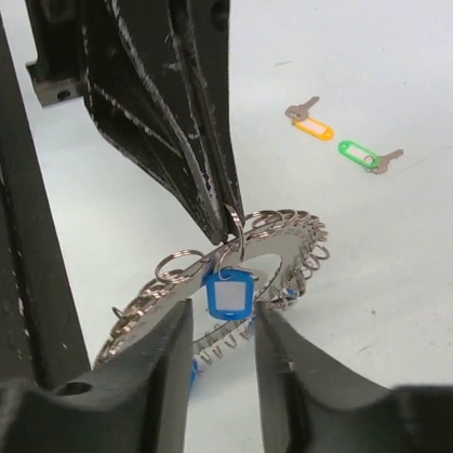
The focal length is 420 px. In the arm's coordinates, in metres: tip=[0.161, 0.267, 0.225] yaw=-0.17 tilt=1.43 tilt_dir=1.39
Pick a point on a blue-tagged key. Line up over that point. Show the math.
Blue-tagged key: at (227, 295)
Going straight down, the gripper lands at: (208, 421)
Error right in the picture ≈ 0.004 m
Error up in the picture ≈ 0.022 m
Picture right, in the arm's axes = (cos(yaw), sin(yaw)) = (cos(-0.17), sin(-0.17)) = (0.986, -0.169)
Picture up, in the arm's axes = (-sin(yaw), cos(yaw)) = (0.169, 0.986)
Move = error right * picture right + error up * picture up = 0.004 * (0.986, -0.169) + 0.022 * (0.169, 0.986) = (0.008, 0.021) m
New position = tip + move = (0.161, 0.267) + (0.008, 0.021) = (0.169, 0.288) m
Length of the move = sqrt(0.008^2 + 0.021^2) = 0.022 m
Lined up before the move (within 0.02 m)? 0.022 >= 0.02, so no
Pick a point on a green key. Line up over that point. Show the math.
Green key: at (359, 155)
Going straight down, the gripper lands at: (208, 421)
Error right in the picture ≈ 0.162 m
Error up in the picture ≈ 0.280 m
Picture right, in the arm's axes = (cos(yaw), sin(yaw)) = (cos(-0.17), sin(-0.17)) = (0.986, -0.169)
Picture up, in the arm's axes = (-sin(yaw), cos(yaw)) = (0.169, 0.986)
Move = error right * picture right + error up * picture up = 0.162 * (0.986, -0.169) + 0.280 * (0.169, 0.986) = (0.207, 0.249) m
New position = tip + move = (0.161, 0.267) + (0.207, 0.249) = (0.368, 0.516) m
Length of the move = sqrt(0.207^2 + 0.249^2) = 0.324 m
Lined up before the move (within 0.02 m)? 0.324 >= 0.02, so no
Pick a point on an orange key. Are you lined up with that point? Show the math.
Orange key: at (310, 123)
Going straight down, the gripper lands at: (208, 421)
Error right in the picture ≈ 0.111 m
Error up in the picture ≈ 0.323 m
Picture right, in the arm's axes = (cos(yaw), sin(yaw)) = (cos(-0.17), sin(-0.17)) = (0.986, -0.169)
Picture up, in the arm's axes = (-sin(yaw), cos(yaw)) = (0.169, 0.986)
Move = error right * picture right + error up * picture up = 0.111 * (0.986, -0.169) + 0.323 * (0.169, 0.986) = (0.164, 0.300) m
New position = tip + move = (0.161, 0.267) + (0.164, 0.300) = (0.325, 0.567) m
Length of the move = sqrt(0.164^2 + 0.300^2) = 0.342 m
Lined up (within 0.02 m)? 0.342 >= 0.02, so no
